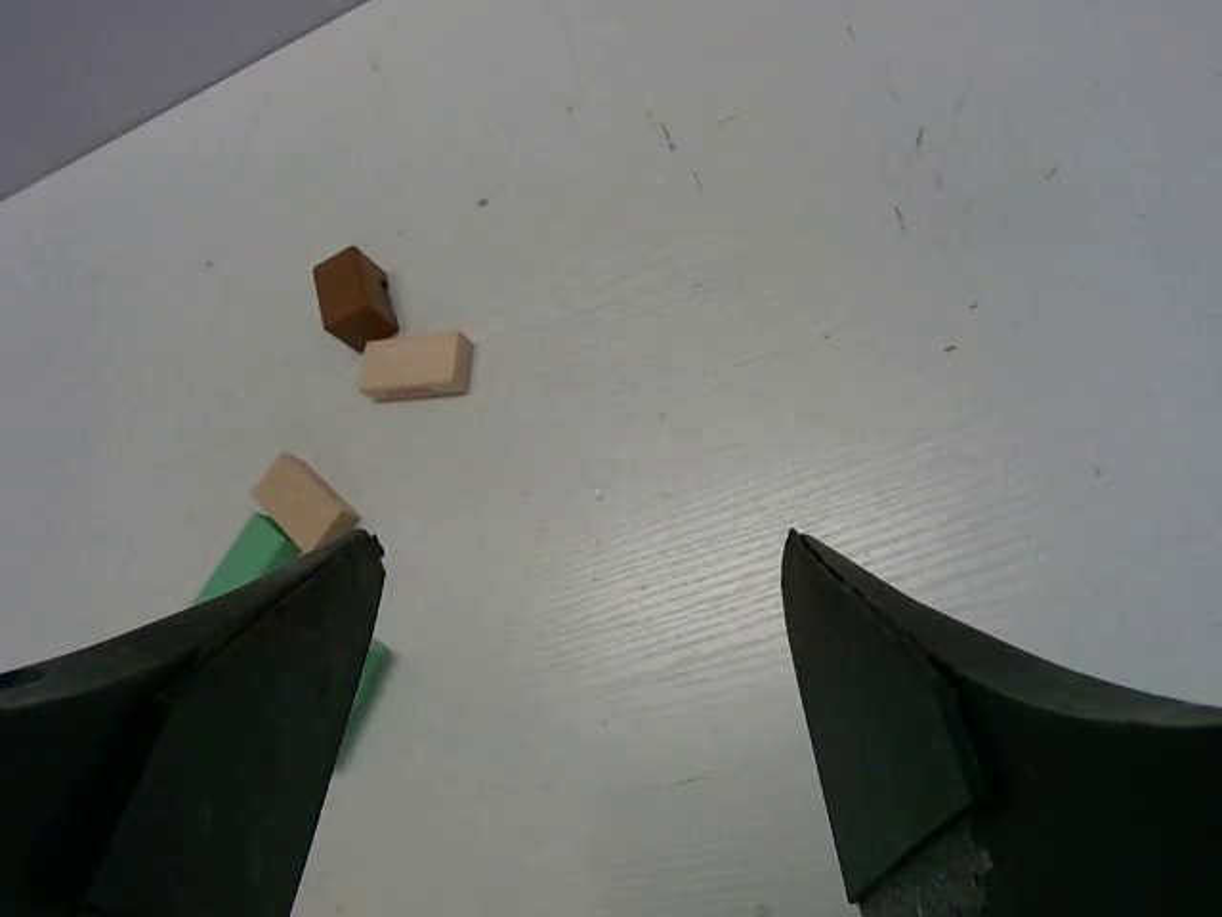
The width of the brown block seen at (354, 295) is 3.6 centimeters.
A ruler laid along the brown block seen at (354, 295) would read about 5.2 centimeters.
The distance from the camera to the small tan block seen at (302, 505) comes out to 39.1 centimeters.
